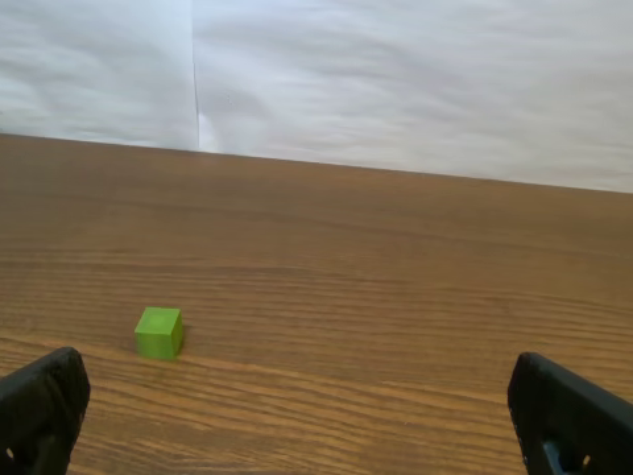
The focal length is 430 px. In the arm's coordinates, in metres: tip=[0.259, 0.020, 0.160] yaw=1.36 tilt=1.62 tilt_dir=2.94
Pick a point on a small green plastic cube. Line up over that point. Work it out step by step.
Small green plastic cube: pixel (158, 331)
Going straight down, the gripper lands: below the picture
Error right in the picture ≈ -0.104 m
Error up in the picture ≈ 0.152 m
Picture right, in the arm's axes = (cos(yaw), sin(yaw)) = (cos(1.36), sin(1.36)) = (0.209, 0.978)
Picture up, in the arm's axes = (-sin(yaw), cos(yaw)) = (-0.978, 0.209)
Move = error right × picture right + error up × picture up = -0.104 × (0.209, 0.978) + 0.152 × (-0.978, 0.209) = (-0.170, -0.070) m
Target = tip + move = (0.259, 0.020) + (-0.170, -0.070) = (0.089, -0.050) m
Length of the move = √((-0.170)² + (-0.070)²) = 0.184 m
Already lined up (within 0.02 m)? 0.184 ≥ 0.02, so no
